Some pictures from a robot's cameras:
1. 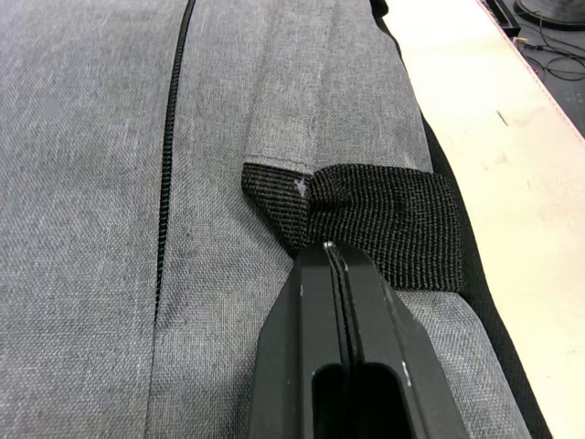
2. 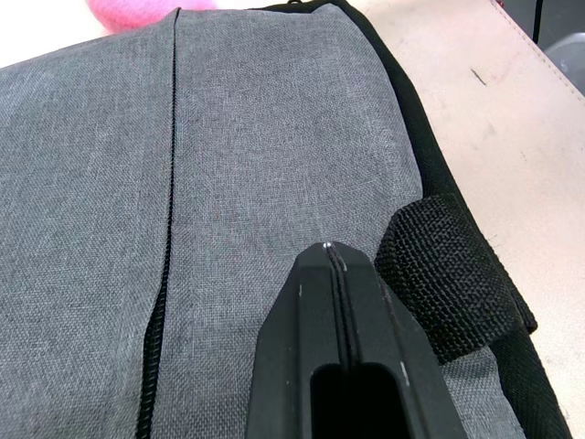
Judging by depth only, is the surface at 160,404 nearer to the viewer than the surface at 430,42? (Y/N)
Y

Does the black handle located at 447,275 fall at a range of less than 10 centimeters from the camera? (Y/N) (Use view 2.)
Y

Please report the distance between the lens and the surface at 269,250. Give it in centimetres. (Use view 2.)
10.0

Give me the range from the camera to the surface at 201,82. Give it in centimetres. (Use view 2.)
13.6

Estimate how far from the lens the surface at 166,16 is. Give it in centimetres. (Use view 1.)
14.1

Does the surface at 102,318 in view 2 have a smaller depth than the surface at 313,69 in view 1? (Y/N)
Y

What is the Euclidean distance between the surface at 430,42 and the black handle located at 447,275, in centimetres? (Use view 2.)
14.5

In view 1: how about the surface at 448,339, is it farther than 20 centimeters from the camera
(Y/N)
N

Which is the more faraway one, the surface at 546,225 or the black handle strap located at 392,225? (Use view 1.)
surface at 546,225

